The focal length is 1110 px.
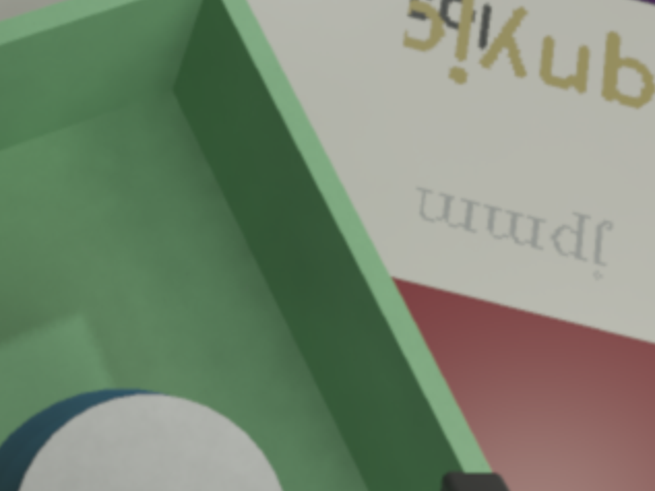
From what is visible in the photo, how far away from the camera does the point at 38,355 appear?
20.6 cm

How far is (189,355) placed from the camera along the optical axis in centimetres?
21.5

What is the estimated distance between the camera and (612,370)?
0.797 feet

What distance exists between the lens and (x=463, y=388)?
0.232 metres

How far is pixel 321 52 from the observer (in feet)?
0.816

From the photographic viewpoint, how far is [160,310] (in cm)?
21.6

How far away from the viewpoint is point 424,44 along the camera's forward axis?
25.7 centimetres
